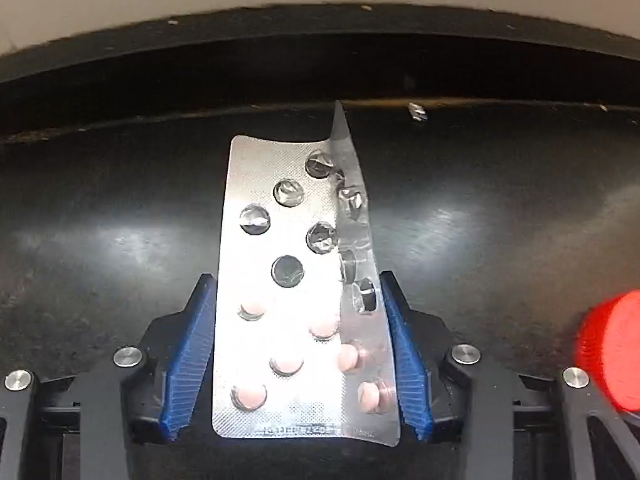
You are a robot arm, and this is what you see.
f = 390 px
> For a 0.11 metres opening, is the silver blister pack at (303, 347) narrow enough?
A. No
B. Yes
B.
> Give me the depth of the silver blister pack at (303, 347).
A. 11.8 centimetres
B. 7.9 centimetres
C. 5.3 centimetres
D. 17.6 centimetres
A.
